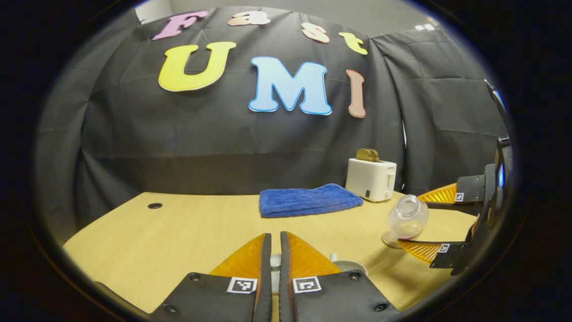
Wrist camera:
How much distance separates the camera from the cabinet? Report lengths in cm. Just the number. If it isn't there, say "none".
none
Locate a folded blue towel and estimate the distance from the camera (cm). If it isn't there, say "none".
<306, 200>, 52.6 cm
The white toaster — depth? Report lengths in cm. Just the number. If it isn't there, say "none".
57.9
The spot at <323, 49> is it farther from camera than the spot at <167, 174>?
Yes
